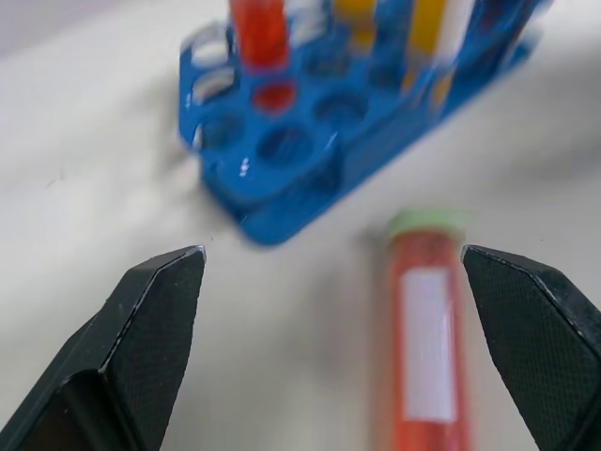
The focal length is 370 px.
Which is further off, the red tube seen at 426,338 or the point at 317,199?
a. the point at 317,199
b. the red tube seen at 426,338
a

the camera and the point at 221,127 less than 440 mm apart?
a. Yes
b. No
a

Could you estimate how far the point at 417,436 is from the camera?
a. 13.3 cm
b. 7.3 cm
a

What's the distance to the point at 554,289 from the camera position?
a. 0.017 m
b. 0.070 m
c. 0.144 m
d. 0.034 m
b

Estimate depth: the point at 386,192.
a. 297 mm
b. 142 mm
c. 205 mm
c

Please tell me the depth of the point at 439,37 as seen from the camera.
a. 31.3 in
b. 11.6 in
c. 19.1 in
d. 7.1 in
d

